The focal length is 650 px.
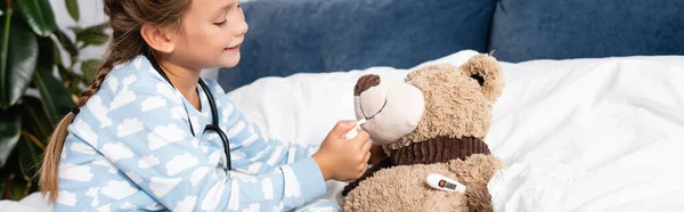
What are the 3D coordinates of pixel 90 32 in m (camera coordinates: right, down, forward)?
(-0.71, -0.21, 1.85)

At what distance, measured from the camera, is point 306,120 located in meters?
1.40

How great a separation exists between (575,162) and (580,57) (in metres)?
0.54

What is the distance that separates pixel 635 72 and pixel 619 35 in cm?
31

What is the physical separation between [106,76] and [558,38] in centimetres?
96

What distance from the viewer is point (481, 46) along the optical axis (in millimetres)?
1653

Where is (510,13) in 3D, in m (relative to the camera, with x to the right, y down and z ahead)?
(0.40, -0.22, 1.54)

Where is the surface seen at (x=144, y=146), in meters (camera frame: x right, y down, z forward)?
(-0.28, 0.06, 0.94)

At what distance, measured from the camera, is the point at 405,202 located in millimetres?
838

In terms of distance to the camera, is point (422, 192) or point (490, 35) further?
point (490, 35)

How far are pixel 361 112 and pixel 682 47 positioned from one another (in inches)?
29.6

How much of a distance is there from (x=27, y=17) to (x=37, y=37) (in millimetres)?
175

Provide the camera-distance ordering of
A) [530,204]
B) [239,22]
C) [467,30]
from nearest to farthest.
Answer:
1. [530,204]
2. [239,22]
3. [467,30]

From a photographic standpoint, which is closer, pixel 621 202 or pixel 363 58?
pixel 621 202

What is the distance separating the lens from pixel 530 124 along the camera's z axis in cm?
116

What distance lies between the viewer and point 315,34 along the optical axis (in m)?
1.77

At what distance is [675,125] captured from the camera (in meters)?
0.96

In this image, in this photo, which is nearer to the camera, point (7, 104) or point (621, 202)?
point (621, 202)

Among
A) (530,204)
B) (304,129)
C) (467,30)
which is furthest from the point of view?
(467,30)

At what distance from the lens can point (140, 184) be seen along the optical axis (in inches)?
38.1

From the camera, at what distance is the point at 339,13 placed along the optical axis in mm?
1748

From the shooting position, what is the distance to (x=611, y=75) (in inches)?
44.9

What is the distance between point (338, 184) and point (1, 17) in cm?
107
